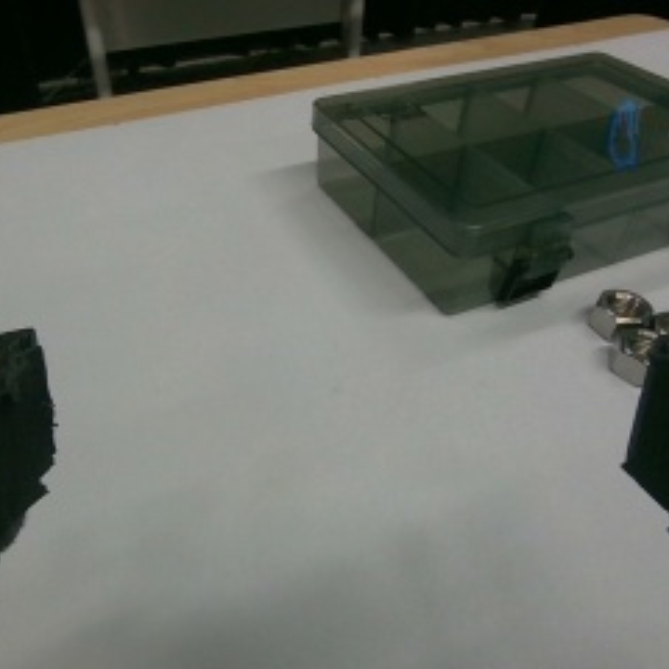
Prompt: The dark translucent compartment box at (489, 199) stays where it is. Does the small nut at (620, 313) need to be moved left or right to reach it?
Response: left

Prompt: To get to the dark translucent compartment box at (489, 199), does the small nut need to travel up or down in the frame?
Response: up

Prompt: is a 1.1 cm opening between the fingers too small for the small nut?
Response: yes

